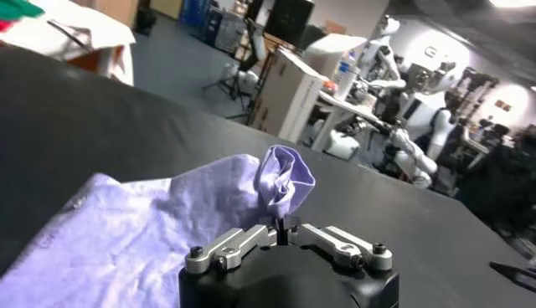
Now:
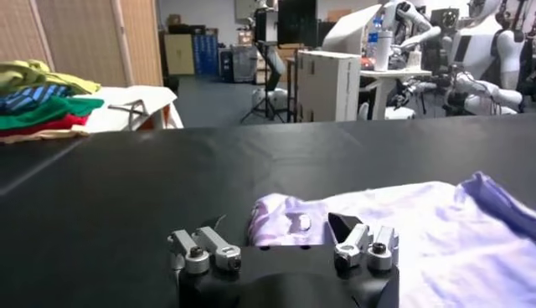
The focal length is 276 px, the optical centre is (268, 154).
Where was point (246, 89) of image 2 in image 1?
[222, 59]
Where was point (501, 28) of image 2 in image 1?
[444, 106]
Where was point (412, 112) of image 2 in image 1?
[357, 145]
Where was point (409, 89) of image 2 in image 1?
[359, 124]
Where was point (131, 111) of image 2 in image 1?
[71, 37]
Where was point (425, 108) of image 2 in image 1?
[370, 145]
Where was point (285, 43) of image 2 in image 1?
[269, 34]
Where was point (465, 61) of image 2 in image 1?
[409, 120]
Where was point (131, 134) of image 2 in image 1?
[57, 65]
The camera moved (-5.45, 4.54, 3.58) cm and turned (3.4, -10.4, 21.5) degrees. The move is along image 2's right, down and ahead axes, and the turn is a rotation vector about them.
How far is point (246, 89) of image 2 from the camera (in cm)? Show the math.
Same point in image 1: (222, 59)
Lens distortion: small
Without the rotation = (222, 59) rotated by (-3.4, 10.4, -21.5) degrees = (244, 92)
Disparity in y = 92 - 89 = 3 px, too small to triangulate
Depth by eye ≈ 526.1 cm
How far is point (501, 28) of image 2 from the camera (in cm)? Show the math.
Same point in image 1: (444, 106)
Lens distortion: small
Without the rotation = (444, 106) rotated by (-3.4, 10.4, -21.5) degrees = (487, 39)
Disparity in x = 487 - 501 = -14 px
Pixels from centre = 487 - 268 = 219 px
Depth = (focal length · move right - pixels from centre · move ahead) / disparity = (276 · (-5.45) - 219 · 3.58) / (-14) = (-1504.2 - 784.02) / (-14) = -2288.22 / (-14) = 163.4 cm
